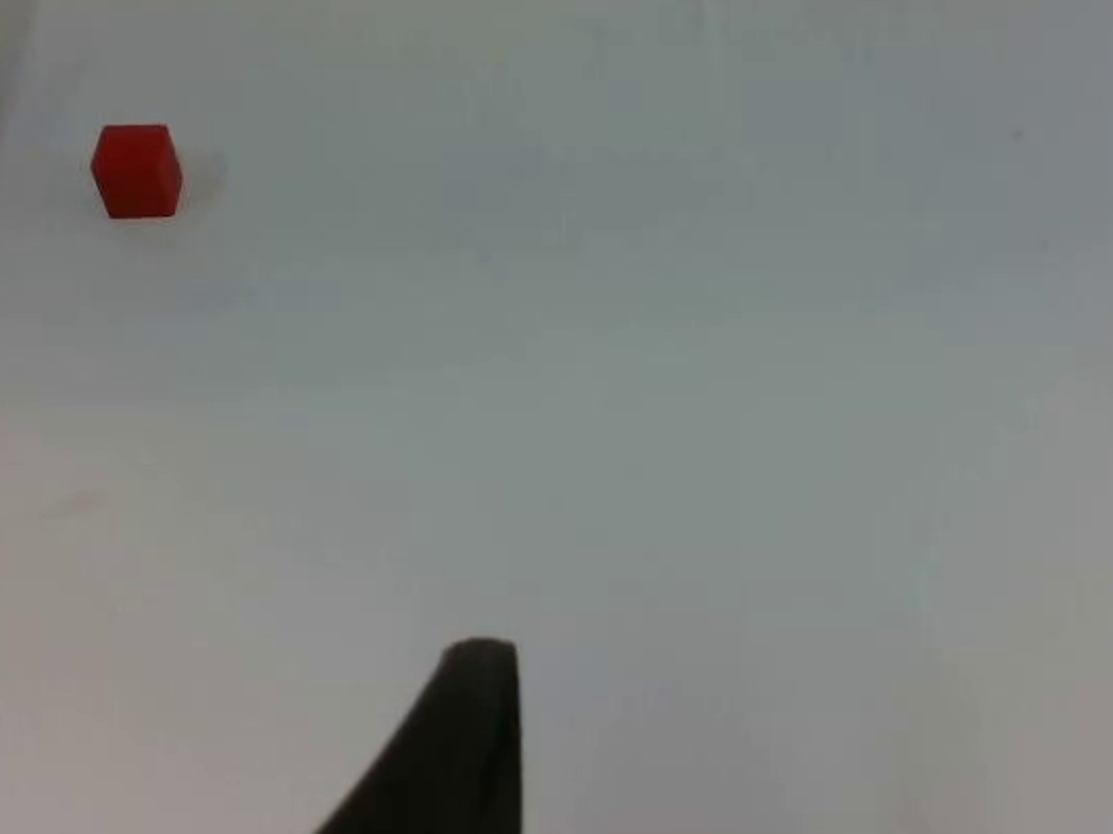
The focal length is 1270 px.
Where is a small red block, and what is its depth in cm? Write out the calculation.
Position in the image: (138, 174)
Edge pixels: (136, 126), (136, 217)
Apparent size = 217 - 126 = 91 px
Physical size: about 4.0 cm
Distance = focal length * physical size / apparent size = 1270 * 4.0 / 91 = 55.8 cm
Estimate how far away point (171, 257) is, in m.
0.55
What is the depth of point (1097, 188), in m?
0.58
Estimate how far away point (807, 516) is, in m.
0.47
